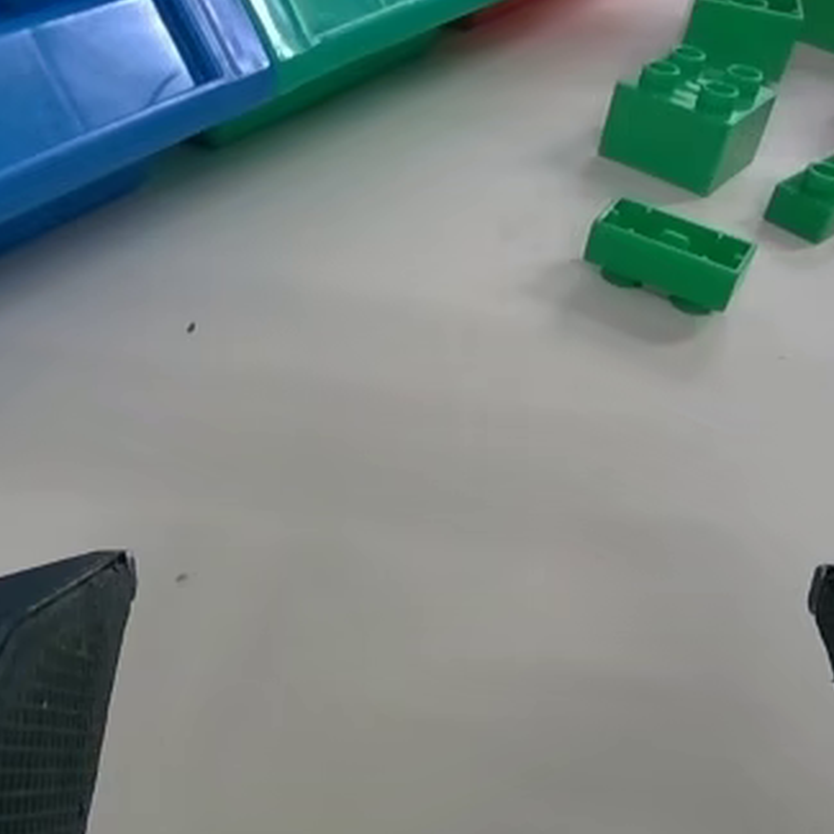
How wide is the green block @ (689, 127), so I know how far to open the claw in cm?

about 4.1 centimetres

